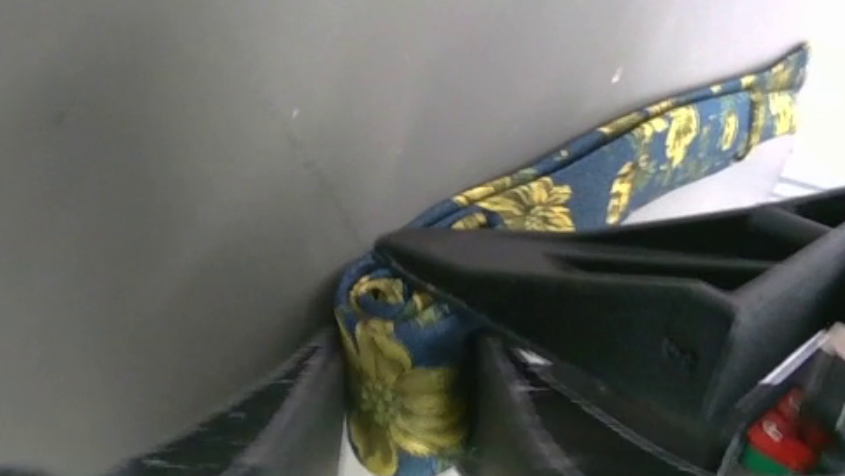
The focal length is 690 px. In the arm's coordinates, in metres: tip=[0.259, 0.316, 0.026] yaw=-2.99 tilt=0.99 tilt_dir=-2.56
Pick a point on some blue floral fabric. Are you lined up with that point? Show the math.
Blue floral fabric: pixel (410, 417)
Where the gripper would land, going straight down: (355, 308)
Offset right in the picture: about -0.019 m, ignoring height (the point only appears right of the landing spot because of the viewpoint)
Offset up in the picture: about -0.002 m
Picture right, in the arm's axes = (cos(yaw), sin(yaw)) = (cos(-2.99), sin(-2.99)) = (-0.989, -0.151)
Picture up, in the arm's axes = (-sin(yaw), cos(yaw)) = (0.151, -0.989)
Move = offset right * picture right + offset up * picture up = -0.019 * (-0.989, -0.151) + (-0.002) * (0.151, -0.989) = (0.018, 0.005) m
Goal = tip + move = (0.259, 0.316) + (0.018, 0.005) = (0.277, 0.321) m
Distance to move = sqrt(0.018^2 + 0.005^2) = 0.019 m
Lined up (within 0.02 m)? 0.019 < 0.02, so yes
